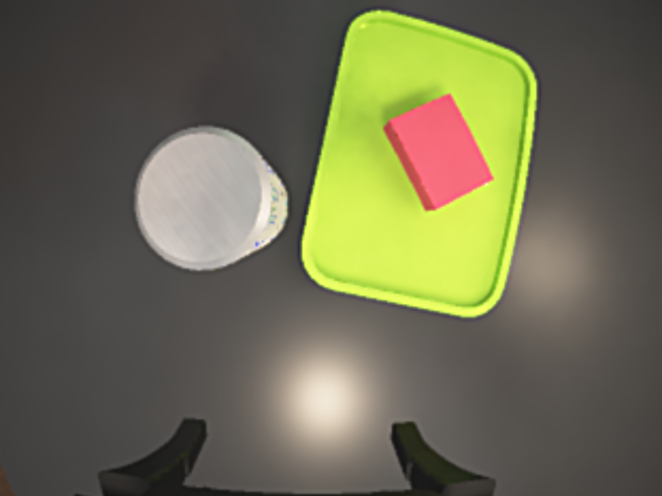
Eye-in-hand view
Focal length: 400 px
Operator: Depth comparison between the can near (x=207, y=199) and the tray near (x=375, y=192): which is farther?
Robot: The tray.
Operator: Does the block near (x=437, y=152) sit beyond the 50 centimetres mark from the camera?
Robot: No.
Operator: Would you say the spot at pixel (x=428, y=90) lies more than 60 centimetres from where the camera is?
Robot: No.
Operator: Could you estimate how far the spot at pixel (x=60, y=96) is from the camera? [cm] Round it. Write numbers in words.
Robot: Twenty-seven centimetres.
Operator: distance camera the spot at pixel (x=360, y=279)
[cm] Round it. Write numbers in words.
Robot: Twenty-nine centimetres.
Operator: What is the depth value of the spot at pixel (x=177, y=348)? [cm] Round it. Write numbers in words.
Robot: Twenty-nine centimetres.
Operator: Depth reading at the spot at pixel (x=3, y=152)? [cm] Round it. Write numbers in words.
Robot: Twenty-seven centimetres.
Operator: Please tell me the depth of the spot at pixel (x=88, y=139) as seen from the camera. [cm] Round it. Write numbers in words.
Robot: Twenty-eight centimetres.
